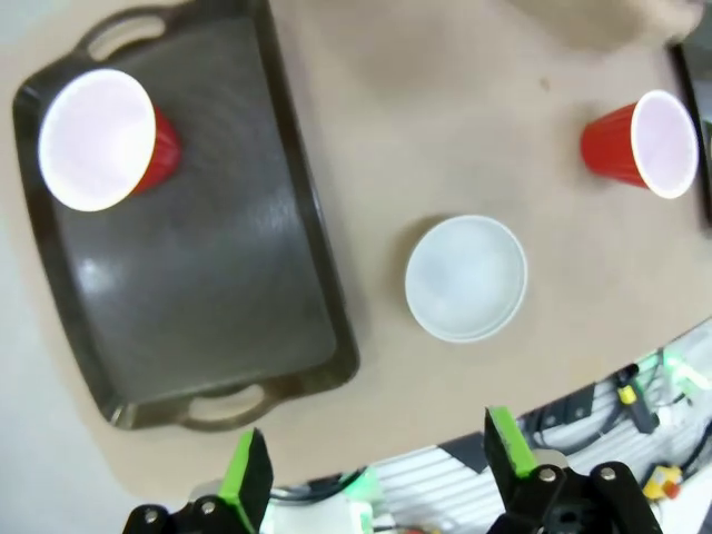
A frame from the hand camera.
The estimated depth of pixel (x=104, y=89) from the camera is 226 millimetres.
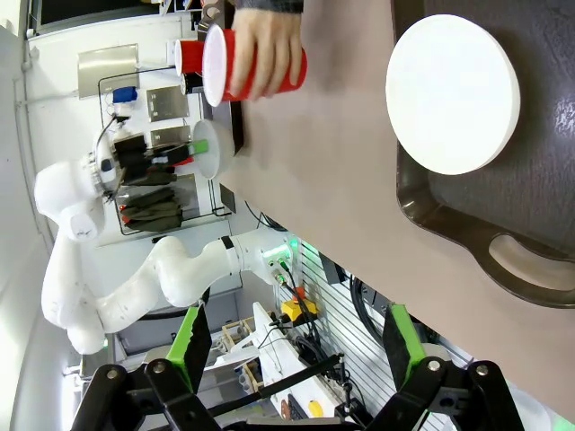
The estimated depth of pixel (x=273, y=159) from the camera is 615 millimetres.
